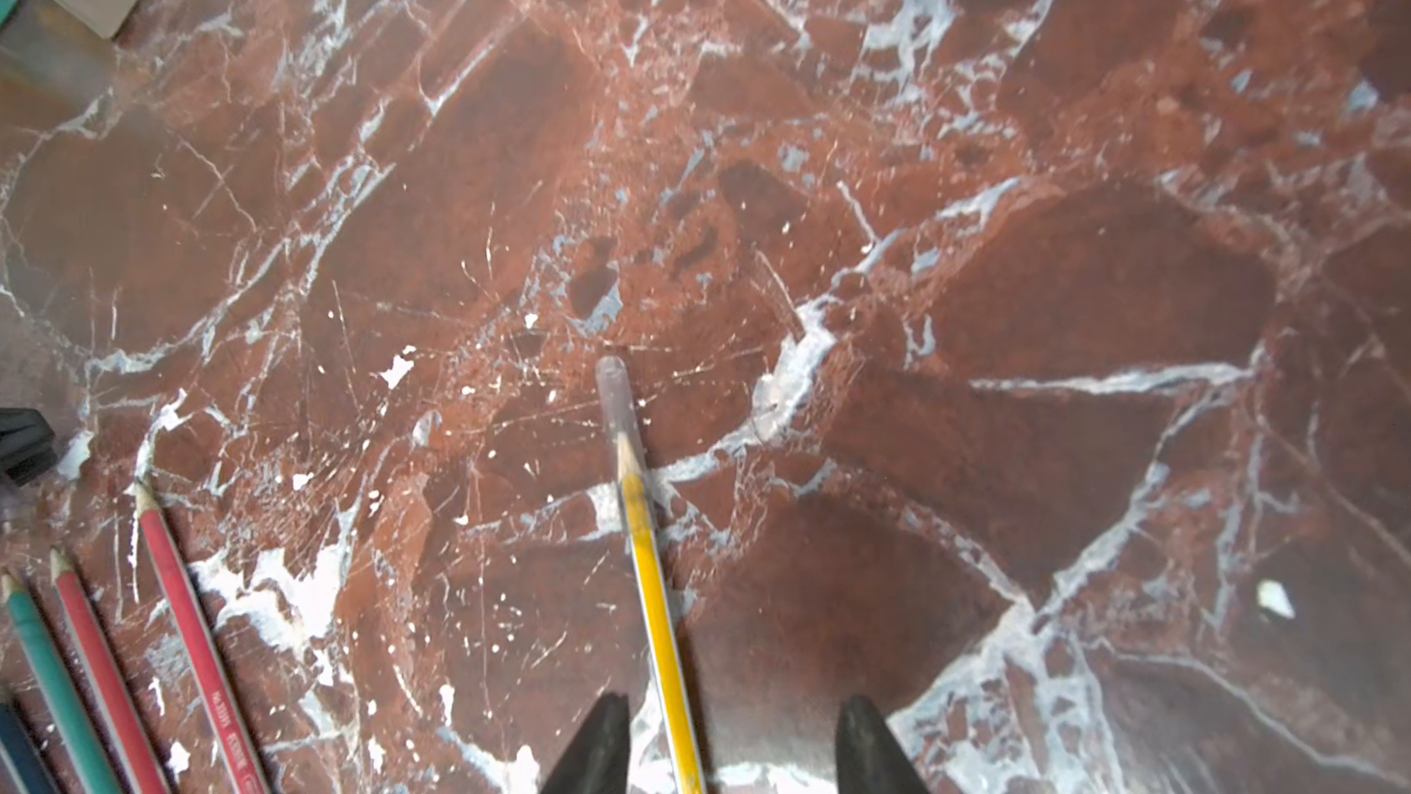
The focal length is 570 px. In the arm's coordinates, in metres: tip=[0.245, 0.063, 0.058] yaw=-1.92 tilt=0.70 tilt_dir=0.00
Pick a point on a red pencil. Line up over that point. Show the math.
Red pencil: at (241, 758)
Spot straight below the gripper: (790, 648)
Offset right in the picture ≈ -0.175 m
Offset up in the picture ≈ -0.042 m
Picture right, in the arm's axes = (cos(yaw), sin(yaw)) = (cos(-1.92), sin(-1.92)) = (-0.342, -0.940)
Picture up, in the arm's axes = (-sin(yaw), cos(yaw)) = (0.940, -0.342)
Move = offset right × picture right + offset up × picture up = -0.175 × (-0.342, -0.940) + (-0.042) × (0.940, -0.342) = (0.020, 0.179) m
Goal = tip + move = (0.245, 0.063) + (0.020, 0.179) = (0.265, 0.242) m
Distance to move = √(0.020² + 0.179²) = 0.180 m
Already lined up (within 0.02 m)? 0.180 ≥ 0.02, so no
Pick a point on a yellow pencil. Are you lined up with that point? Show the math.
Yellow pencil: at (609, 370)
Spot straight below the gripper: (790, 648)
Offset right in the picture ≈ -0.054 m
Offset up in the picture ≈ 0.071 m
Picture right, in the arm's axes = (cos(yaw), sin(yaw)) = (cos(-1.92), sin(-1.92)) = (-0.342, -0.940)
Picture up, in the arm's axes = (-sin(yaw), cos(yaw)) = (0.940, -0.342)
Move = offset right × picture right + offset up × picture up = -0.054 × (-0.342, -0.940) + 0.071 × (0.940, -0.342) = (0.085, 0.026) m
Goal = tip + move = (0.245, 0.063) + (0.085, 0.026) = (0.330, 0.089) m
Distance to move = √(0.085² + 0.026²) = 0.089 m
Lined up (within 0.02 m)? 0.089 ≥ 0.02, so no
